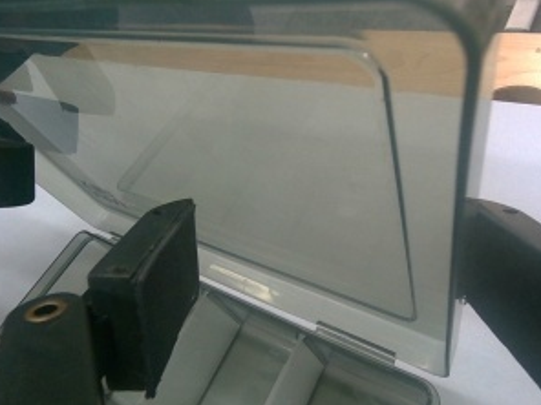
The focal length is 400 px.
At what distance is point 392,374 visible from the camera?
13.5 cm

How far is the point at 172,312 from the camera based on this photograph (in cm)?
7.6

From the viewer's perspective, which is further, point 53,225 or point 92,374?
point 53,225

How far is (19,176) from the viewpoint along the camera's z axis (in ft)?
0.463

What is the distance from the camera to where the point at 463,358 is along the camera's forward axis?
6.41 inches

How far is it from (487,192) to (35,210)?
0.323 m

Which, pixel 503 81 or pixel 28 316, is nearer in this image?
pixel 28 316

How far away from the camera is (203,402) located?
7.38 inches

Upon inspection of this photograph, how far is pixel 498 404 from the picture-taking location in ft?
0.490

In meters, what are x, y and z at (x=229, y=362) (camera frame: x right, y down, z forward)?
(-0.020, 0.078, 0.194)

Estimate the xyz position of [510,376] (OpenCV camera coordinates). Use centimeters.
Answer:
(9.7, 7.0, 15.3)

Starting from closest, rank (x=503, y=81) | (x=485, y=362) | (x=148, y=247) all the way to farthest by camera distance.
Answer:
1. (x=148, y=247)
2. (x=485, y=362)
3. (x=503, y=81)

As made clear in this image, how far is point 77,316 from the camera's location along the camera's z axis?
6.0cm

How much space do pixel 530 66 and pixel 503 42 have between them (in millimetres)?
34

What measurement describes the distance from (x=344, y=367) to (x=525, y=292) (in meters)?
0.117

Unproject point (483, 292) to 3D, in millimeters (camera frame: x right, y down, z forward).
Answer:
(46, 20, 83)

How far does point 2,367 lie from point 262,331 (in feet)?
0.499

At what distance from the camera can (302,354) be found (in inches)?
5.92

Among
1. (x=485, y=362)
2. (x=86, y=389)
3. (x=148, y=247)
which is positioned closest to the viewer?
(x=86, y=389)

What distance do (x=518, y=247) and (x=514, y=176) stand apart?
157 mm

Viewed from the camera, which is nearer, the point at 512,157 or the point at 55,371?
the point at 55,371

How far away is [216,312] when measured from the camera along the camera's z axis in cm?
18.2

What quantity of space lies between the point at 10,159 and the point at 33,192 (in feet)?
0.053
